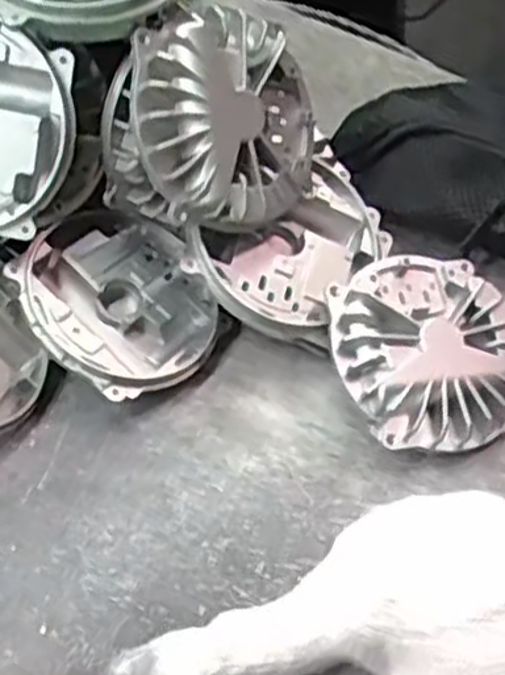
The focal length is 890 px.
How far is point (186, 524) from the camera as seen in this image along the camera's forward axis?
1.419 ft

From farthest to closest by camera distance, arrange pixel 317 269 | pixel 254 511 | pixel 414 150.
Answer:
pixel 414 150, pixel 317 269, pixel 254 511

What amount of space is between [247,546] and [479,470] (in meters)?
0.128

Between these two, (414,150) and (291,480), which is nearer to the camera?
(291,480)

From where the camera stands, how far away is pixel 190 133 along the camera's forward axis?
0.443 m

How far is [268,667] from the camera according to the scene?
29.6 cm

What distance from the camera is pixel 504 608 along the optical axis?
28.7 cm

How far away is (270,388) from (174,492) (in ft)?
0.280

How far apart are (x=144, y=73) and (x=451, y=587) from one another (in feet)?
0.914

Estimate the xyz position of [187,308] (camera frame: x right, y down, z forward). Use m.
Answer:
(-0.037, -0.016, 0.507)

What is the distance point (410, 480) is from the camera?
45.6 cm

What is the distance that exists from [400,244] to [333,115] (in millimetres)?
149

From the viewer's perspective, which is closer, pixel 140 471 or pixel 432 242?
pixel 140 471

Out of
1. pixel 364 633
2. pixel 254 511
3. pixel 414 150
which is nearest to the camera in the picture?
pixel 364 633

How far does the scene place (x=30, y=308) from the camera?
0.460 meters

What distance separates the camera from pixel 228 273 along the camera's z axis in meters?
0.470

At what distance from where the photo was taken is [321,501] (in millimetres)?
444

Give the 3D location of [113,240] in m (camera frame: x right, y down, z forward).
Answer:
(-0.078, -0.054, 0.504)

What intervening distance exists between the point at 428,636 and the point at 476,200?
0.325m

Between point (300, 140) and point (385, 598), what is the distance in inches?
11.14

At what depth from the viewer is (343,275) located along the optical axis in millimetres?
496

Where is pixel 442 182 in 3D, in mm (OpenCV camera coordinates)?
(115, -93, 550)

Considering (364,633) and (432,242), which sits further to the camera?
(432,242)
